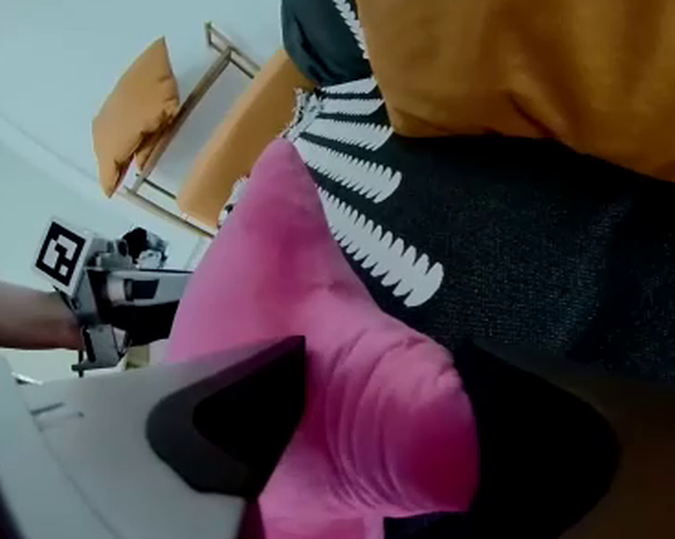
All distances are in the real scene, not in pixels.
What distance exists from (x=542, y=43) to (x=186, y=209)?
851 mm

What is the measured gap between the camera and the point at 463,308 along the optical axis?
0.21 m

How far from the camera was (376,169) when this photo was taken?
33.4 cm

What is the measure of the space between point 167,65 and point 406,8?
1091mm

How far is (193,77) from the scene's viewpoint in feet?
3.35

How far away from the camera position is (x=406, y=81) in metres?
0.21

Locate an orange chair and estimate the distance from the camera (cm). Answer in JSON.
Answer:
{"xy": [147, 118], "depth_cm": 78.1}

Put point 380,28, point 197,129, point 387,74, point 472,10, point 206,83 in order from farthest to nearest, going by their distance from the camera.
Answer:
point 197,129 → point 206,83 → point 387,74 → point 380,28 → point 472,10

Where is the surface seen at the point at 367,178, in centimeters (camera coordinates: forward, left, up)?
(34.1, -3.7, 11.6)

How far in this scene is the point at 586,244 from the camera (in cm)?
15.1

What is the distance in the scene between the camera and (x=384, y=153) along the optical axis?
337 mm

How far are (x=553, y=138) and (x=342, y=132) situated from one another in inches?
14.73

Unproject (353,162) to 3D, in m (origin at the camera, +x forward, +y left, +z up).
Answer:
(0.384, -0.020, 0.156)

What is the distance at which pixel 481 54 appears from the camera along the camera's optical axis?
0.430ft

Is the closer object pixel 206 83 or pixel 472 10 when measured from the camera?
pixel 472 10

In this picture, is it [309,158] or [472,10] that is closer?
[472,10]

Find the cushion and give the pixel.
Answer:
[312,290]

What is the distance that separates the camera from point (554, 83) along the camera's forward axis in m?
0.11

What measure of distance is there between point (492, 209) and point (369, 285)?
0.450 ft
